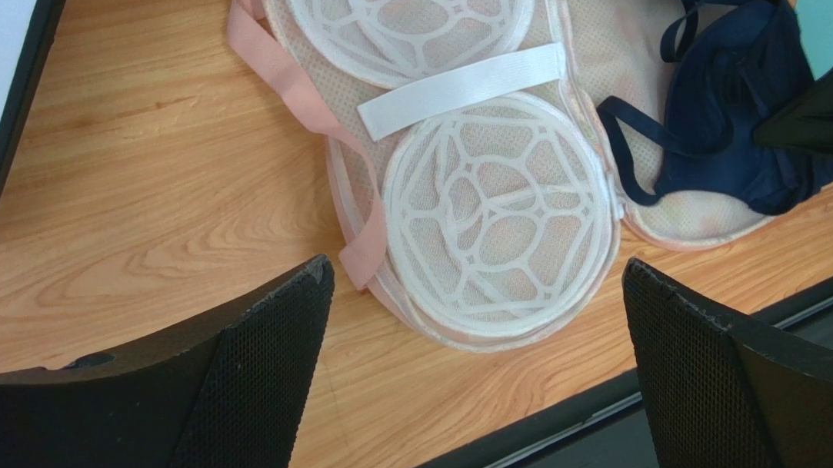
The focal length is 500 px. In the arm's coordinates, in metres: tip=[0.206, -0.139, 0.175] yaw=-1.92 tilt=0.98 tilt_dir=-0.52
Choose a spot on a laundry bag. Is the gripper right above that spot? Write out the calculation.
Laundry bag: pixel (453, 41)
Where the gripper would land: (415, 255)
Offset right in the picture ≈ 0.021 m
Offset up in the picture ≈ 0.131 m
Picture right, in the arm's axes = (cos(yaw), sin(yaw)) = (cos(-1.92), sin(-1.92)) = (-0.342, -0.940)
Picture up, in the arm's axes = (-sin(yaw), cos(yaw)) = (0.940, -0.342)
Move = offset right * picture right + offset up * picture up = 0.021 * (-0.342, -0.940) + 0.131 * (0.940, -0.342) = (0.116, -0.065) m
Target = tip + move = (0.206, -0.139) + (0.116, -0.065) = (0.322, -0.204) m
Length of the move = sqrt(0.116^2 + (-0.065)^2) = 0.133 m
Lined up (within 0.02 m)? 0.133 >= 0.02, so no
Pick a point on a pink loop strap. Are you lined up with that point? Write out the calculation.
Pink loop strap: pixel (254, 45)
Where the gripper would land: (415, 255)
Offset right in the picture ≈ -0.092 m
Offset up in the picture ≈ 0.115 m
Picture right, in the arm's axes = (cos(yaw), sin(yaw)) = (cos(-1.92), sin(-1.92)) = (-0.342, -0.940)
Picture up, in the arm's axes = (-sin(yaw), cos(yaw)) = (0.940, -0.342)
Move = offset right * picture right + offset up * picture up = -0.092 * (-0.342, -0.940) + 0.115 * (0.940, -0.342) = (0.140, 0.047) m
Target = tip + move = (0.206, -0.139) + (0.140, 0.047) = (0.346, -0.092) m
Length of the move = sqrt(0.140^2 + 0.047^2) = 0.148 m
Lined up (within 0.02 m)? 0.148 >= 0.02, so no
